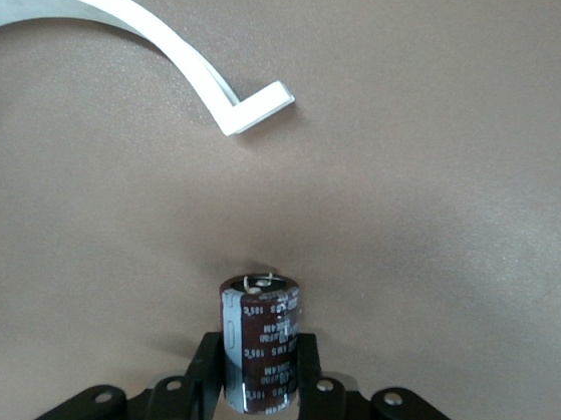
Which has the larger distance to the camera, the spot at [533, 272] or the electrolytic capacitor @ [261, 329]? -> spot at [533, 272]
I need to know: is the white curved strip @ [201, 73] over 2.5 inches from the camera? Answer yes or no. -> Yes
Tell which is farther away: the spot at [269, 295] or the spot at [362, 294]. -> spot at [362, 294]
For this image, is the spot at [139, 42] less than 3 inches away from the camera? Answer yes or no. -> No
